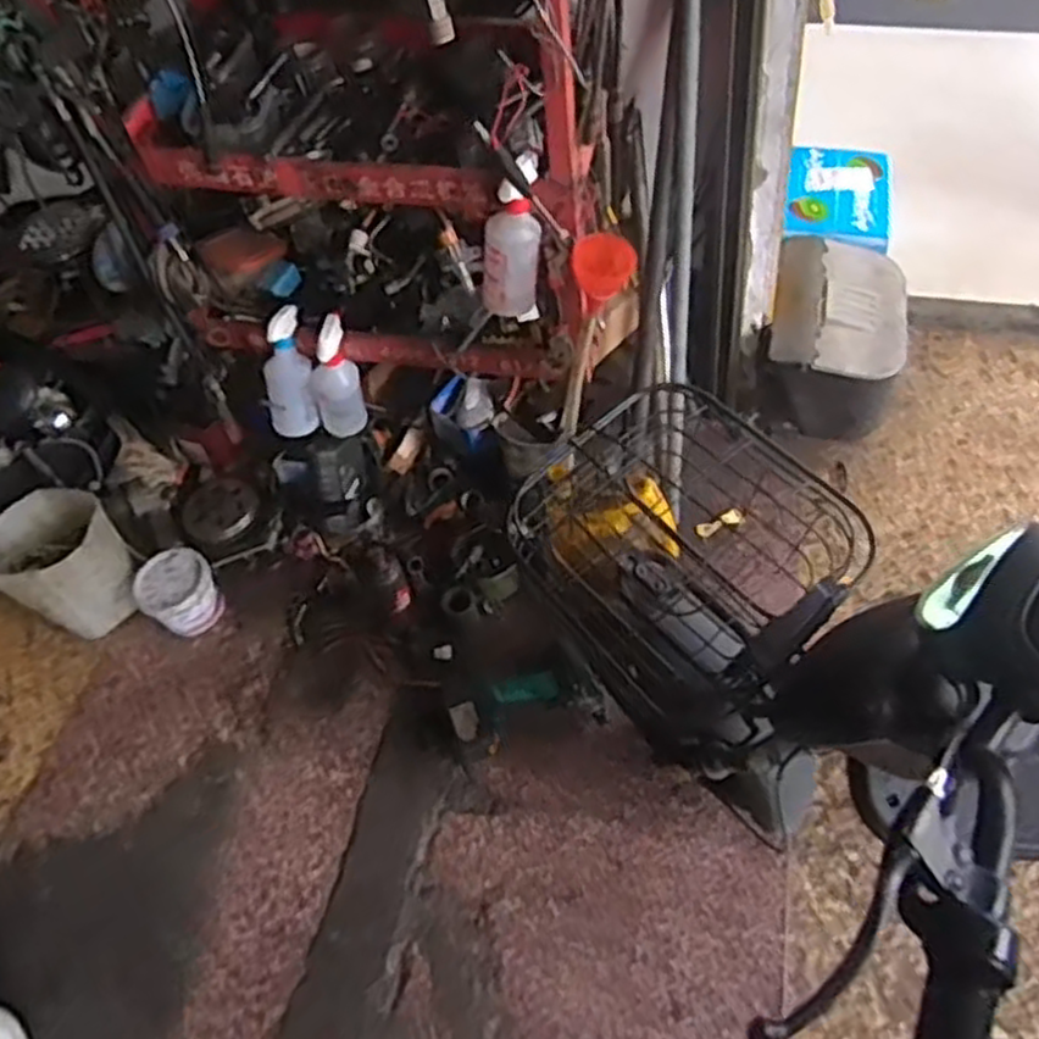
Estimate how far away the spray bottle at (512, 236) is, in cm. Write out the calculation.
Opposite edges: (519, 154), (509, 319)
True size ≈ 21.3 cm
Apparent size = sqrt((519 - 509)^2 + (319 - 154)^2) = 165 px
Focal length ≈ 920 px
Distance = focal length * true size / apparent size = 920 * 21.3 / 165 = 118.8 cm
